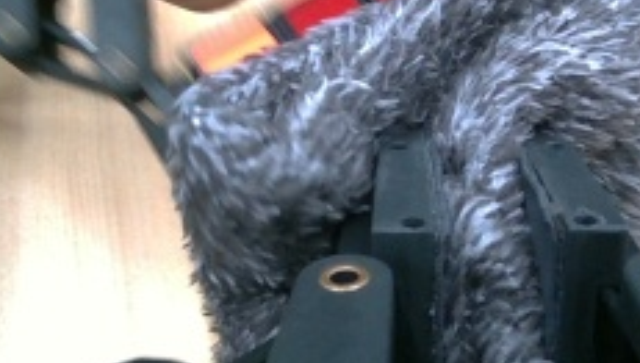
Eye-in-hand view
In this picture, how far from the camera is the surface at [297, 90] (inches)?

3.6 inches

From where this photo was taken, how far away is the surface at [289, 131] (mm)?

89 millimeters

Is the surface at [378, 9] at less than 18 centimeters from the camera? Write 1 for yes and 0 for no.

1

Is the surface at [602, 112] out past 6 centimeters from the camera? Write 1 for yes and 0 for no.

1

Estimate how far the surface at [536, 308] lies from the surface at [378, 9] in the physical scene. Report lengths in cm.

5.2 centimeters

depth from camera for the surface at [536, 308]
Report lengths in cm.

8.0 centimeters

